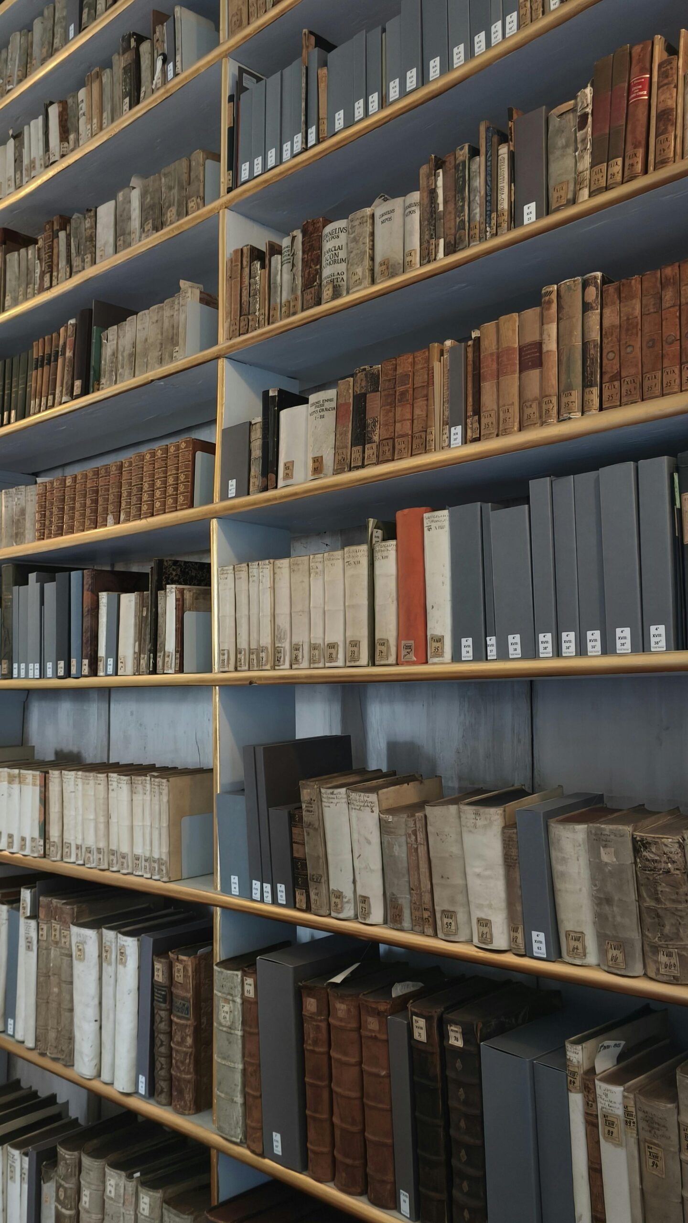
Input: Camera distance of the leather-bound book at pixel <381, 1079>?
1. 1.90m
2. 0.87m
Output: 1
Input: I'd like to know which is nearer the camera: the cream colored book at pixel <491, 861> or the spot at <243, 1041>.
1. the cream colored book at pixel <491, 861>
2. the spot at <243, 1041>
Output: 1
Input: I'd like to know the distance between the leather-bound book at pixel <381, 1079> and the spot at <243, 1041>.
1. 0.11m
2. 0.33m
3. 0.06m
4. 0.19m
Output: 2
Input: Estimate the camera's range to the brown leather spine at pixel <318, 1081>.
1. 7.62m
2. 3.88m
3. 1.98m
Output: 3
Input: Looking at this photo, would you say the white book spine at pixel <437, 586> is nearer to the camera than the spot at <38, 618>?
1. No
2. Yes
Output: 2
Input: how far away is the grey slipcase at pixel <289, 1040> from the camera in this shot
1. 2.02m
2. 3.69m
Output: 1
